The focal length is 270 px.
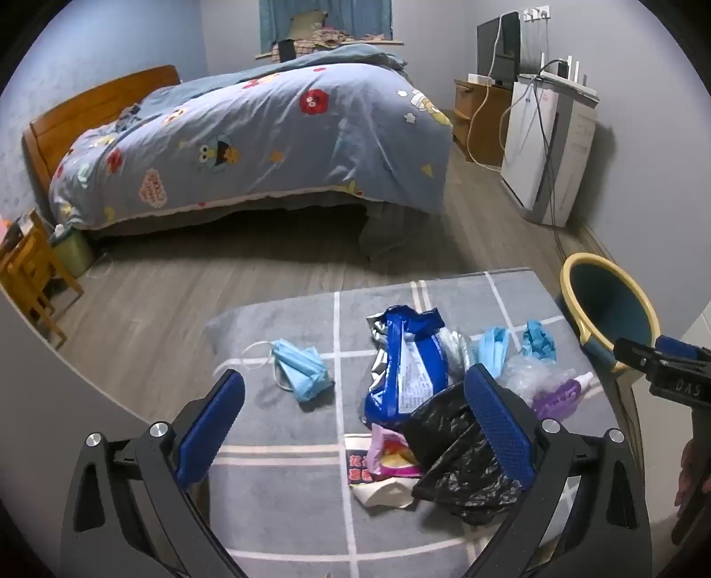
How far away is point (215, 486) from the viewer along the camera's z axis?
0.219 meters

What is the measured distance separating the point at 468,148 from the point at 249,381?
63.98 inches

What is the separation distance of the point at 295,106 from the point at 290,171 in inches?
7.28

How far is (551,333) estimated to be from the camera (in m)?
0.331

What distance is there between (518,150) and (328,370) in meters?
1.198

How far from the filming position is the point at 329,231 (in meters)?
0.920

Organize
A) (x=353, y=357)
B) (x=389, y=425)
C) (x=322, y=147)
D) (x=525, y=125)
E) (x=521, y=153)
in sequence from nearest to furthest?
1. (x=389, y=425)
2. (x=353, y=357)
3. (x=322, y=147)
4. (x=525, y=125)
5. (x=521, y=153)

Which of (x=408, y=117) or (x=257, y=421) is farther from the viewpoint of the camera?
(x=408, y=117)

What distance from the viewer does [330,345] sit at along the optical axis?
0.351 metres

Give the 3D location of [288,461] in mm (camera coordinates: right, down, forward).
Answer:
(-73, 180, 248)

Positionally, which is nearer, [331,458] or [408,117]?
[331,458]

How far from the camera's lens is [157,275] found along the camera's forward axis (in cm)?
82.7

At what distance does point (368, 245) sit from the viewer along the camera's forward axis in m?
0.821

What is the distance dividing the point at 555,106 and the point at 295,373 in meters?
1.104

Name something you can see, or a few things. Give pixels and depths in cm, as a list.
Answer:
- blue snack bag [404,355]: 28.0 cm
- blue face mask [302,369]: 29.6 cm
- black plastic bag [457,453]: 18.9 cm
- pink wrapper [391,458]: 22.1 cm
- blue patterned duvet [276,133]: 61.3 cm

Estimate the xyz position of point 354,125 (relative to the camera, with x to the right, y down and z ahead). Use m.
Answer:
(-0.004, -0.410, 0.575)

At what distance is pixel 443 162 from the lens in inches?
23.87

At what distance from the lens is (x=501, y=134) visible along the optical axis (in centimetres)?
119.1
